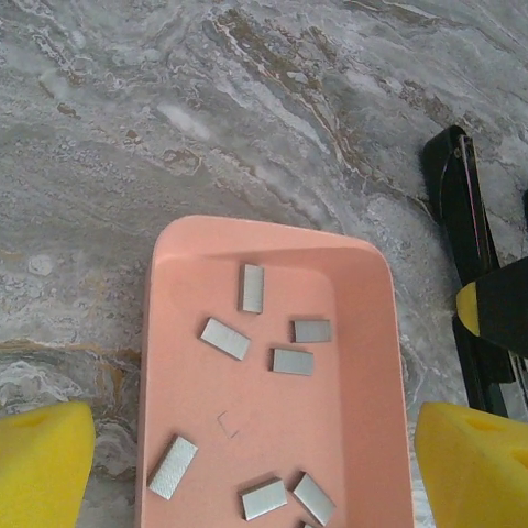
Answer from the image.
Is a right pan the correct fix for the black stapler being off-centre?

Yes.

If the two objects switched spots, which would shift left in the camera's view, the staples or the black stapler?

The black stapler.

